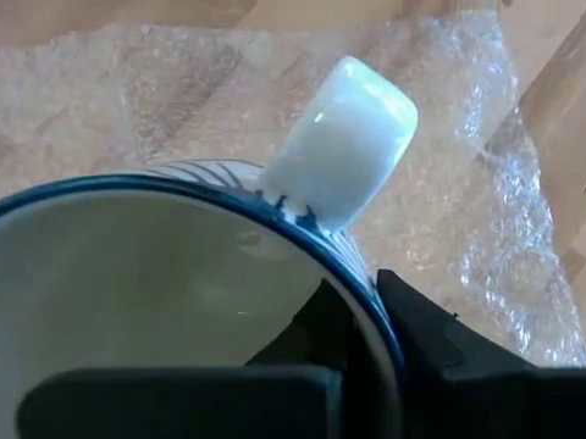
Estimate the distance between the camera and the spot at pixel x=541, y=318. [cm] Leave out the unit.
24.1
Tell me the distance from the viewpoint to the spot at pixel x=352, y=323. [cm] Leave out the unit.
7.7
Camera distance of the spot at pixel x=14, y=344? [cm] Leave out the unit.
11.4
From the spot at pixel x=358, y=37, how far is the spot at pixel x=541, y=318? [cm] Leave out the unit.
22.2
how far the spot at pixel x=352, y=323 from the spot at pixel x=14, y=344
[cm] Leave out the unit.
9.6
